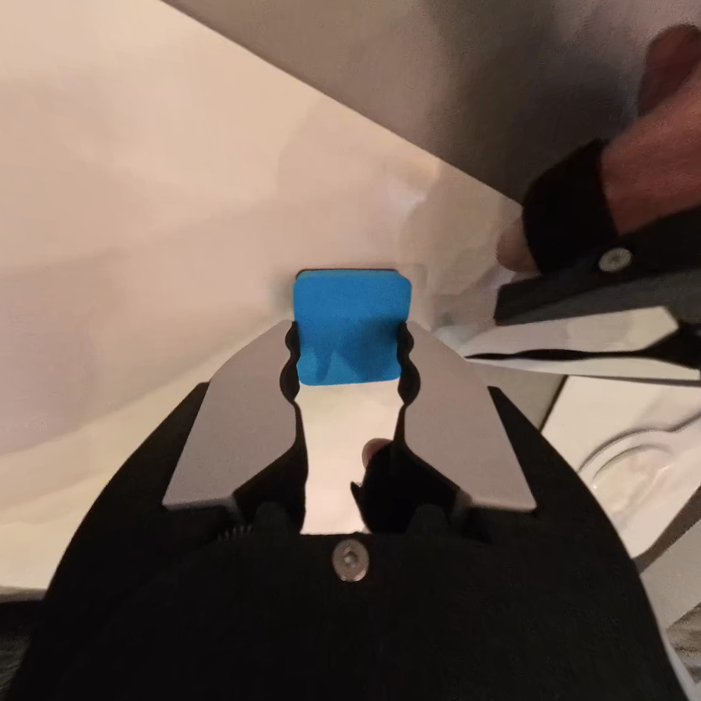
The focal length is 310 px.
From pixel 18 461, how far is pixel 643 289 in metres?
0.267

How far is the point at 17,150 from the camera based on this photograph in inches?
4.34

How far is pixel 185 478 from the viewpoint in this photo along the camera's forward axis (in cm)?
6.6

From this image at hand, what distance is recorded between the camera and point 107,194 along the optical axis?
0.392ft

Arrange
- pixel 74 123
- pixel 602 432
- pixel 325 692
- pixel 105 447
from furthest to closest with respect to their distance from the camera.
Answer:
pixel 602 432 → pixel 105 447 → pixel 74 123 → pixel 325 692

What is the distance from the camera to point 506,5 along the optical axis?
11.1cm

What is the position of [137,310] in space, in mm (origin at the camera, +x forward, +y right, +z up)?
(139, -97, 18)

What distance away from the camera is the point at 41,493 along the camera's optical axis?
173mm

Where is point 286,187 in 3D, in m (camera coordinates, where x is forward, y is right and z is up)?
(0.127, -0.027, 0.068)

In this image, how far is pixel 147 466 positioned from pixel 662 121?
14.4 centimetres

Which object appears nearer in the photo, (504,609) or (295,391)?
(504,609)

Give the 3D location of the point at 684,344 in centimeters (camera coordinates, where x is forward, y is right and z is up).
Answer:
(9.5, 10.3, 0.2)

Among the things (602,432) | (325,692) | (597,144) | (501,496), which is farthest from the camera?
(602,432)

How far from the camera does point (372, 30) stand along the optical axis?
0.359 feet

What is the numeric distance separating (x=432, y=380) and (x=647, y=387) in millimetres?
199

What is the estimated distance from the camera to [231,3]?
10.2cm

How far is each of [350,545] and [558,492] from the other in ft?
0.149

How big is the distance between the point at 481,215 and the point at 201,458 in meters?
0.148

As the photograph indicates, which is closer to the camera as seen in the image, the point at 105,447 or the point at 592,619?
the point at 592,619

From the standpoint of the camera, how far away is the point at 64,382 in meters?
0.148

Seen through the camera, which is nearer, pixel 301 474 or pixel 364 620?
pixel 364 620

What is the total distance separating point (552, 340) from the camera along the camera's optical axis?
0.331ft
